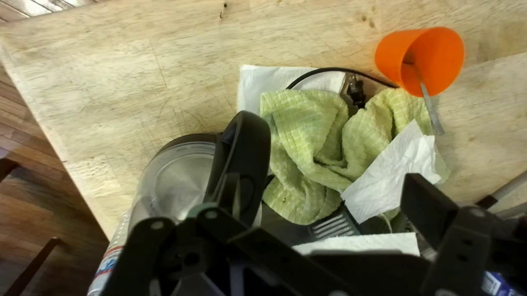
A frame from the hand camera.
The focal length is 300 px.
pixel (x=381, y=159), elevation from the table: 3 in
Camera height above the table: 16 in
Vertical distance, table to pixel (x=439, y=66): 3 in
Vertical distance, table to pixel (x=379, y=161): 3 in
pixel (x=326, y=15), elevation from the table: 0 in
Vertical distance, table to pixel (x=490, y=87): 0 in
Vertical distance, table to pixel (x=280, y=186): 2 in
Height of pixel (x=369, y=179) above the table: 4 in
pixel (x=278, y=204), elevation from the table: 2 in
